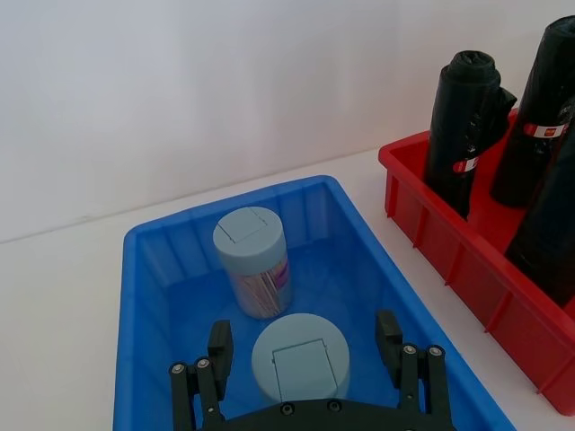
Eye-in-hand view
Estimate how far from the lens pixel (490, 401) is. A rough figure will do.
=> 16 cm
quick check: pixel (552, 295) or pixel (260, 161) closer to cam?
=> Pixel (552, 295)
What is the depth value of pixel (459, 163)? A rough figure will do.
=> 26 cm
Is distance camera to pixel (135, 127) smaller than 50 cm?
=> Yes
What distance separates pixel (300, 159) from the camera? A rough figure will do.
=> 43 cm
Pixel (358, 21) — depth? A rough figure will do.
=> 35 cm
